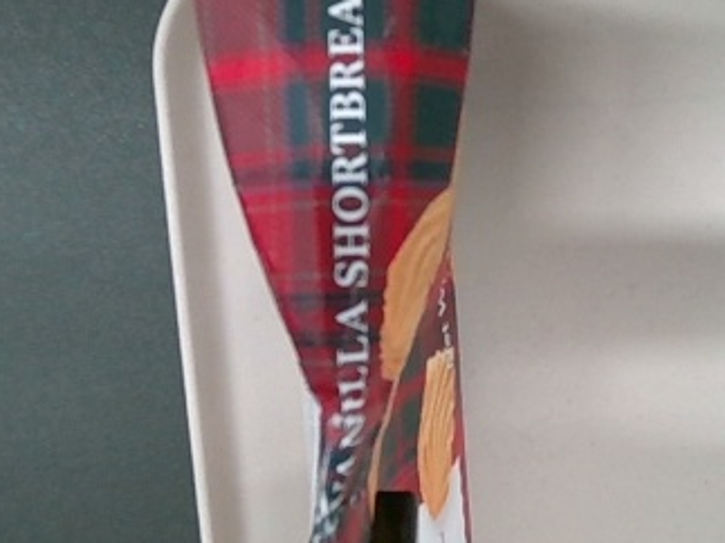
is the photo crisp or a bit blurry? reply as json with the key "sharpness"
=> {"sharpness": "a bit blurry"}
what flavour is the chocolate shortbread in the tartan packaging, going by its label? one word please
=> vanilla
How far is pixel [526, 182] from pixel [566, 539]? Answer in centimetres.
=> 10.1 cm
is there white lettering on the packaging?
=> yes, there is
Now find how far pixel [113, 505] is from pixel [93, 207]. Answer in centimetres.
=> 8.3 cm
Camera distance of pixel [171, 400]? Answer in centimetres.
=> 24.4 cm
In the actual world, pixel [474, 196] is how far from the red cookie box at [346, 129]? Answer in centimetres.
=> 11.9 cm
